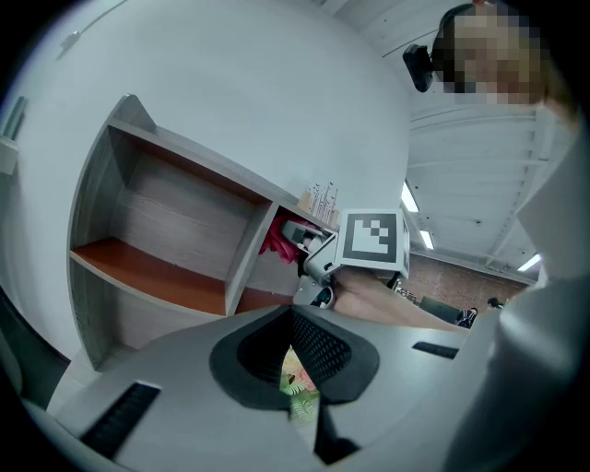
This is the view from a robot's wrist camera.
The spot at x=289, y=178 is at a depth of 34 centimeters.
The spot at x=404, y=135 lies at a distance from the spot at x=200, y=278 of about 123 centimeters.
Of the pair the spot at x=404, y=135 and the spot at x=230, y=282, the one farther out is the spot at x=404, y=135.
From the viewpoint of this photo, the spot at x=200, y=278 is 26 centimeters away.
